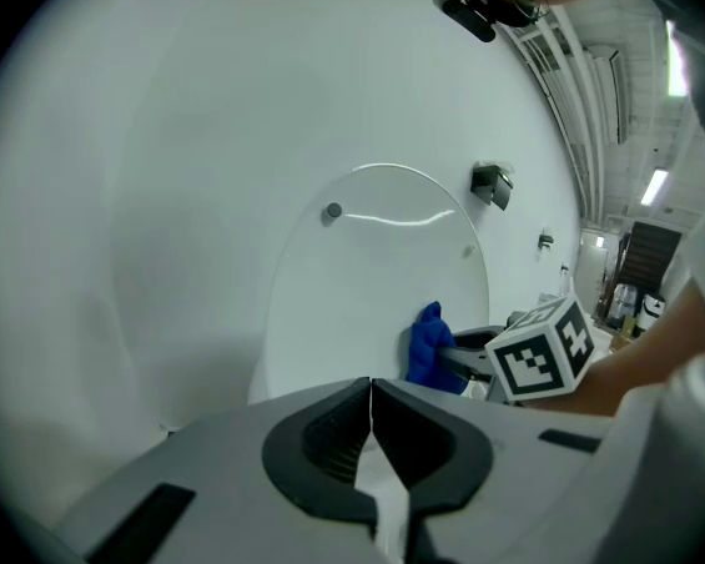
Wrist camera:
1. How far is pixel x=235, y=394 from the cloth at x=428, y=350, in centimetres?
54.8
2. Estimate, in the real 3D scene, the distance from pixel x=328, y=225 to pixel x=302, y=165. Report lengths in centimetres.
31.4
3. Find the depth of the cloth at x=428, y=350. Report lengths in centimetres.
24.8
4. Can you tell how far pixel x=328, y=225 is from the camera, in centimetres?
18.0
5. Between pixel x=235, y=394 and pixel x=508, y=266, which is nearer the lens?
pixel x=235, y=394
6. Next, the distance between pixel x=539, y=270 and pixel x=513, y=250. Report lengths in centimetres.
82.0
7. How much distance separates the camera from pixel x=539, y=270, in centimetres?
125.6
